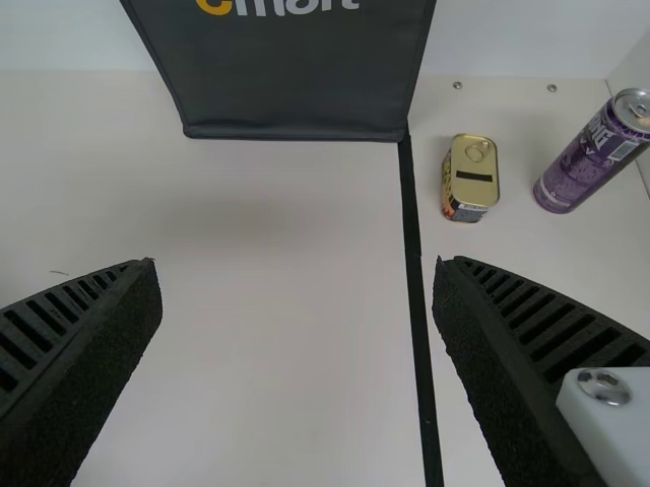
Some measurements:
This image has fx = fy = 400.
1. How far back from the lens is the spot at pixel (327, 60) (cm)? Round it. Format: JSON
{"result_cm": 42}
2. Which has more distance from the camera: the spot at pixel (324, 44) or the spot at pixel (73, 318)? Format: JSON
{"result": "spot at pixel (324, 44)"}
3. is the spot at pixel (401, 74) more distant from the lens than the spot at pixel (252, 145)
Format: JSON
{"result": false}
4. How much is the distance from the spot at pixel (252, 145) to the spot at pixel (324, 44) (cm)? Round it. Format: JSON
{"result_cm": 18}
5. Tell me the distance from the viewpoint to the spot at pixel (457, 126). [cm] Round it. Format: JSON
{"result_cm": 55}
6. What's the depth of the spot at pixel (488, 25) in this frame (cm)? Round it. Format: JSON
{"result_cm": 52}
7. How much distance lies between the spot at pixel (457, 126) and the spot at pixel (73, 318), point to point (cm)? Round it. Format: JSON
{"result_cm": 55}
